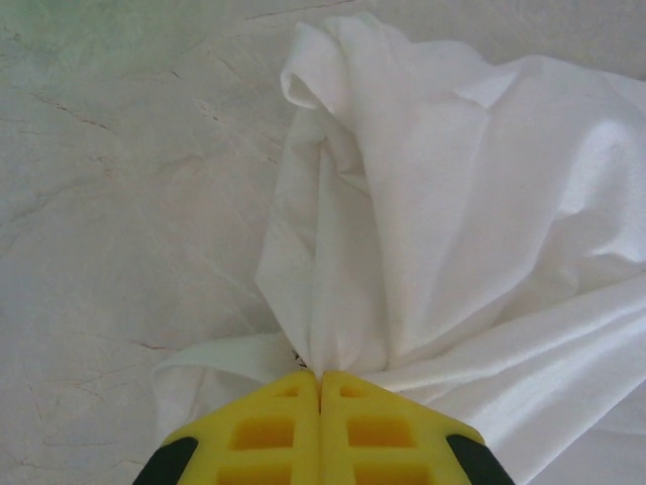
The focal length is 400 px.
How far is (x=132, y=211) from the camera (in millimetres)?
179

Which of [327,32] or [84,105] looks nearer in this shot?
[327,32]

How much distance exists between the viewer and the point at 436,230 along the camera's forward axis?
0.142 metres

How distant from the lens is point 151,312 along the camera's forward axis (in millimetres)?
178

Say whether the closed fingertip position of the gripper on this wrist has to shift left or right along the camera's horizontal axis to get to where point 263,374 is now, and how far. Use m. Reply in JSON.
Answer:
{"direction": "left", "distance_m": 0.021}

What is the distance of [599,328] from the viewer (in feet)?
0.486

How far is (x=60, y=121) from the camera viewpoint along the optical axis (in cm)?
18.1

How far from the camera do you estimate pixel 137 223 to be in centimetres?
17.9

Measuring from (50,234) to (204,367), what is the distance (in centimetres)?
9.4

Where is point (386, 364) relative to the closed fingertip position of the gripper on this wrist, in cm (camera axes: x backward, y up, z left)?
(-4.3, -0.6, -2.3)

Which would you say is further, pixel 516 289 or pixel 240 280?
pixel 240 280

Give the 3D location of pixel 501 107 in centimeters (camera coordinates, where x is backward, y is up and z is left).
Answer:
(-15.8, 5.5, -7.4)

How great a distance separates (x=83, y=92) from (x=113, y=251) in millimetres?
75

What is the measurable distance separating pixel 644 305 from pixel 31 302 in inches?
10.12

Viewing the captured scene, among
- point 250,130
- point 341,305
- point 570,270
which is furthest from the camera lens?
point 250,130

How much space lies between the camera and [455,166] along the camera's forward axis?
148 millimetres

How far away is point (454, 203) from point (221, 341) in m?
0.113

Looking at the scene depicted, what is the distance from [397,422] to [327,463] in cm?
1.9

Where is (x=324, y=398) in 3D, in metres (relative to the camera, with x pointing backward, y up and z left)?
(-0.076, -0.030, -0.001)

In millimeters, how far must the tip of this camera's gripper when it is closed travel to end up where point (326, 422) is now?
26

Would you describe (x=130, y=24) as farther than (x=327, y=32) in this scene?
Yes

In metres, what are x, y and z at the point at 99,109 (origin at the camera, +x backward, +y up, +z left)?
(-0.180, 0.062, 0.100)

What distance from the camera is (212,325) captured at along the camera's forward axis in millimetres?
176

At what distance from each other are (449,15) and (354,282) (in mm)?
128

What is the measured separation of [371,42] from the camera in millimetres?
151

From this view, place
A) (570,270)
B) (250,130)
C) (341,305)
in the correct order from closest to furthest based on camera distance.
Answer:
1. (341,305)
2. (570,270)
3. (250,130)

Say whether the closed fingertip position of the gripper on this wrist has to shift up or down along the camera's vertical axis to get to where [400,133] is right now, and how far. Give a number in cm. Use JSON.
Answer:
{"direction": "up", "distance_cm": 7.5}
